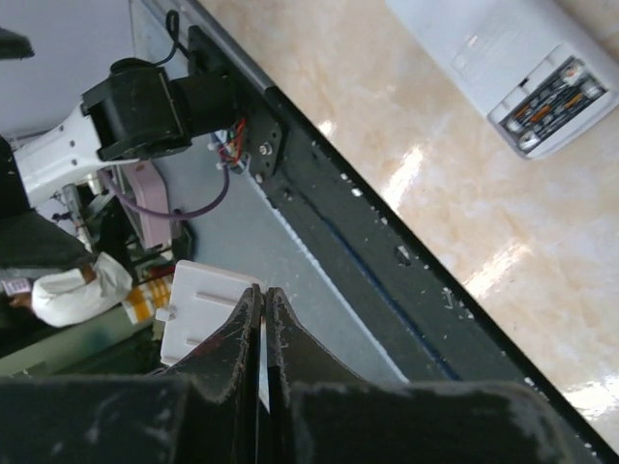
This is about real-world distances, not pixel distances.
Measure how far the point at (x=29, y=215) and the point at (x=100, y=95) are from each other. 222 millimetres
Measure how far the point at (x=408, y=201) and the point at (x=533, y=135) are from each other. 113 millimetres
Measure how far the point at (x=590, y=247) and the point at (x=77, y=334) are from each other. 4736 millimetres
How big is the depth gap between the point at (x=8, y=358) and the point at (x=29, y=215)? 3682 millimetres
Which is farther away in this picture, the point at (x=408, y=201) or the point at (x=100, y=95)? the point at (x=100, y=95)
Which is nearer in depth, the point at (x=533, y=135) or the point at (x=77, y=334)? the point at (x=533, y=135)
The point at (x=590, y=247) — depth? 227 millimetres
